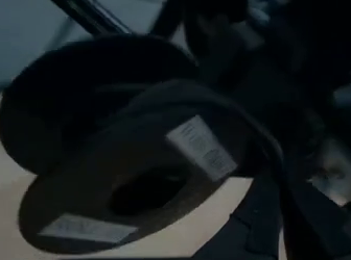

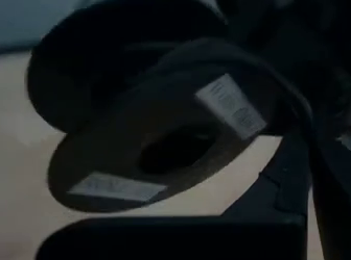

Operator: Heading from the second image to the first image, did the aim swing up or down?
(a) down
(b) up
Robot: b
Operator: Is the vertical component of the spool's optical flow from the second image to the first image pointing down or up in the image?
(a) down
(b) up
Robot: a
